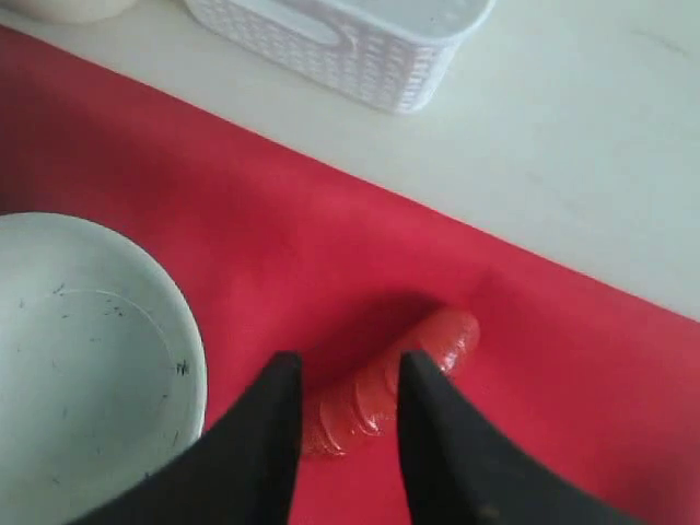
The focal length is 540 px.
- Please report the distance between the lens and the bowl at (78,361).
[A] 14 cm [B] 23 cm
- B
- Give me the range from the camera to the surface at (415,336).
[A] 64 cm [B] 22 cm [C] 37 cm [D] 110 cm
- B
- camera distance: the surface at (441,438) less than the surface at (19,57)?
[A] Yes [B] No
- A
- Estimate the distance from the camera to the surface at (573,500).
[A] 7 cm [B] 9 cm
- A
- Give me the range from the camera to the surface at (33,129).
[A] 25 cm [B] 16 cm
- A
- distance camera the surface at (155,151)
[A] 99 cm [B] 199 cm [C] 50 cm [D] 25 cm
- D
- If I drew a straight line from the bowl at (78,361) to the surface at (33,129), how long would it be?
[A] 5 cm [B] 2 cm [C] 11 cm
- C
